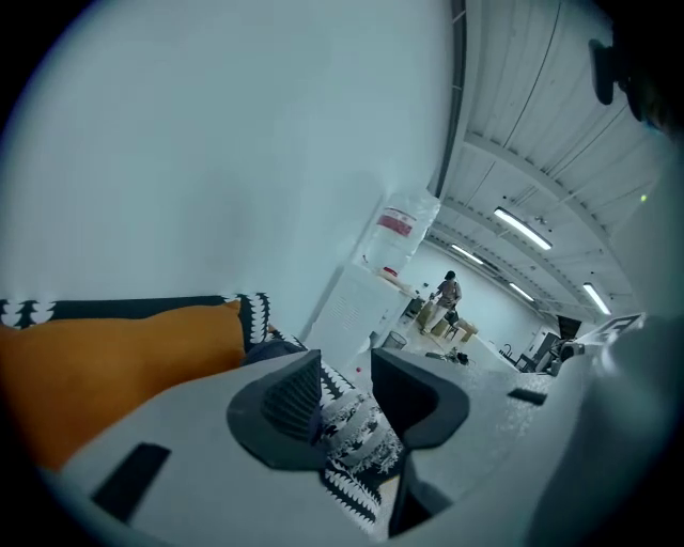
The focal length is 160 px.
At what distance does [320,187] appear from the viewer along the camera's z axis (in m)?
0.46

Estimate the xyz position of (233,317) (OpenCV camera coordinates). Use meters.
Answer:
(-0.228, 0.094, 0.291)

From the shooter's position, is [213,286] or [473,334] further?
[473,334]

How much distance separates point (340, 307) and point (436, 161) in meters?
2.14

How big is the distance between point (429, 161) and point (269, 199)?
1.74 m

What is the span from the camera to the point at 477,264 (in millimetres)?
4674

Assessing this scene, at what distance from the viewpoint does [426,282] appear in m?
5.26

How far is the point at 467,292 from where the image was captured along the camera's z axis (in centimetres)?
481.8

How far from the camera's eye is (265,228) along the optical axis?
38.2 cm

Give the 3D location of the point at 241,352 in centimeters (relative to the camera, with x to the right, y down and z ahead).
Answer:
(-20.7, 16.0, 27.6)

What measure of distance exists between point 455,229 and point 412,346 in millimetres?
3737

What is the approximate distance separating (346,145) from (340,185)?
0.442 ft

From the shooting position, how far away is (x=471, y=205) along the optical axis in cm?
278.3

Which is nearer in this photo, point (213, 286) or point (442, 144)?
point (213, 286)

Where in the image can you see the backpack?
[273,346]

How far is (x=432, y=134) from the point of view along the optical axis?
3.337ft

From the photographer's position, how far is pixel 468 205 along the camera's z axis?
2.86 meters

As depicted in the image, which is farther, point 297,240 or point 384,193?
point 384,193
